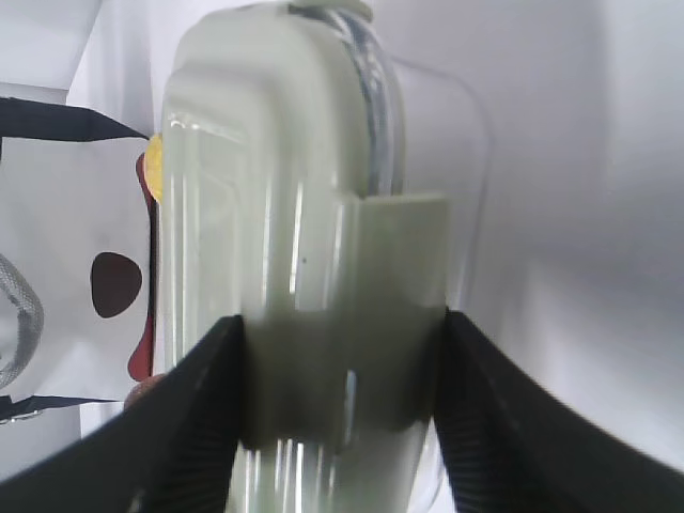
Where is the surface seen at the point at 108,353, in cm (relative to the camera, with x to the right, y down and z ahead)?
(-19.4, 9.6, 43.5)

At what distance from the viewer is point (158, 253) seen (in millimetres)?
444

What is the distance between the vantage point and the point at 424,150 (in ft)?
0.557

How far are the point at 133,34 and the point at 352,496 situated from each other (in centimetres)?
49.2

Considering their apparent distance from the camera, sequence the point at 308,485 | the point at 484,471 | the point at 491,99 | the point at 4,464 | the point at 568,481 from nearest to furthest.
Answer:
the point at 568,481 < the point at 484,471 < the point at 308,485 < the point at 491,99 < the point at 4,464

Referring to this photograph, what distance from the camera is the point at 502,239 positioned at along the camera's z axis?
14.6 cm

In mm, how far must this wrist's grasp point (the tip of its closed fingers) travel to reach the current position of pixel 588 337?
60

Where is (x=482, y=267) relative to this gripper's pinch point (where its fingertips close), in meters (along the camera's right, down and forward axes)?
(0.041, -0.016, 0.031)

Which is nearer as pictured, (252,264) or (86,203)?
(252,264)

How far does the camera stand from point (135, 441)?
7.1cm

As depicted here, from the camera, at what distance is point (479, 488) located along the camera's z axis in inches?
3.35

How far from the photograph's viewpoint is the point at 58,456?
68 millimetres

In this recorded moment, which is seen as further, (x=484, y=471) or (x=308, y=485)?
(x=308, y=485)

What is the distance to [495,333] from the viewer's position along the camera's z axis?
150mm

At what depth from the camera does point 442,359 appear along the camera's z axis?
0.105m

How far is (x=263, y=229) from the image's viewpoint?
99mm

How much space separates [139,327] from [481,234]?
1.222 ft

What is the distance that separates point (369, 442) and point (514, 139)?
87mm

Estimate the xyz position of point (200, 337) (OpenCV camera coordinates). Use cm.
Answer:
(-3.9, 2.7, 14.3)

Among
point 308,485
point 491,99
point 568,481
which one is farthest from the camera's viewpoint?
point 491,99

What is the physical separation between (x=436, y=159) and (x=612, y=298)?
0.220ft

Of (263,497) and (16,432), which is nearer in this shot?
(263,497)

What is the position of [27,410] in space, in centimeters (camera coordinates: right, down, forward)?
(-25.6, 14.0, 42.6)

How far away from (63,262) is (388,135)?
37.3cm

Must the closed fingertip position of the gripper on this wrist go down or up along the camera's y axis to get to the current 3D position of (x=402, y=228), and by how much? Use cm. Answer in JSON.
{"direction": "up", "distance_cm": 2.7}

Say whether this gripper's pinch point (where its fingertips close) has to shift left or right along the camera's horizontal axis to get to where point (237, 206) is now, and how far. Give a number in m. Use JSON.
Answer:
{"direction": "left", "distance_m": 0.022}

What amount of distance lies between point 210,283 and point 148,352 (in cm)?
36.6
